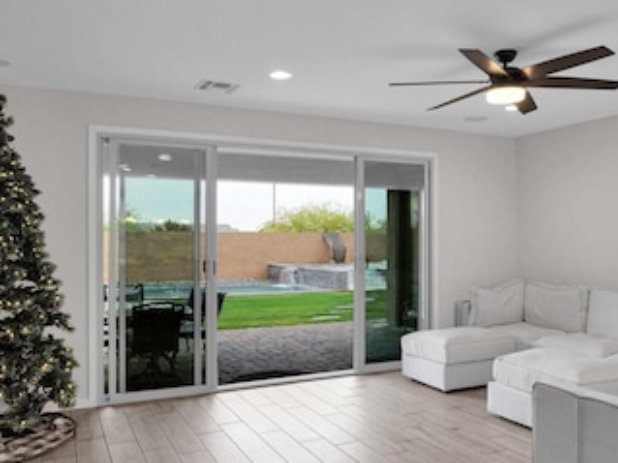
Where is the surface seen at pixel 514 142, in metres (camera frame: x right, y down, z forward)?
(2.59, -1.12, 7.15)

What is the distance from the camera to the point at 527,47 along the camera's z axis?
379cm

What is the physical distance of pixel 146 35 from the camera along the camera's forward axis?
372 centimetres

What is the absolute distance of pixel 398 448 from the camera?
3.93m

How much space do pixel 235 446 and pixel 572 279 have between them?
14.0ft

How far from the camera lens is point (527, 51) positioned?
3.87 m

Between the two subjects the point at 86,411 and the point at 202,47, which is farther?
the point at 86,411

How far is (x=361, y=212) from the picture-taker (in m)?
6.27

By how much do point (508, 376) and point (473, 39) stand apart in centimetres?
253

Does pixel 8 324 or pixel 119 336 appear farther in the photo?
pixel 119 336

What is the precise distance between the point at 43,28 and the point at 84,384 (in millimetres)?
2938

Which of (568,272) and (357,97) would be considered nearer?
(357,97)

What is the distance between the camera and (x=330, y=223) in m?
13.9

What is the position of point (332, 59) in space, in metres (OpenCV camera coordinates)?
(0.18, -1.21, 4.11)

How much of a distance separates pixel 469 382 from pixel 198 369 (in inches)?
101

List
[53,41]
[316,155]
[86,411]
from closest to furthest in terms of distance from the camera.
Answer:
[53,41] → [86,411] → [316,155]

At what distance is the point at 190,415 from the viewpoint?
15.8 feet

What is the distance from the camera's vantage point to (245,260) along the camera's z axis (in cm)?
1307

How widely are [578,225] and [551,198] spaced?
1.62ft

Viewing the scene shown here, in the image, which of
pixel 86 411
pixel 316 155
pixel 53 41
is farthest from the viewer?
pixel 316 155

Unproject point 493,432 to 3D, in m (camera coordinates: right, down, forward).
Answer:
(1.38, 1.50, 4.21)

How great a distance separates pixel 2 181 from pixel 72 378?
1.63 metres

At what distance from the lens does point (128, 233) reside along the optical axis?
17.3ft
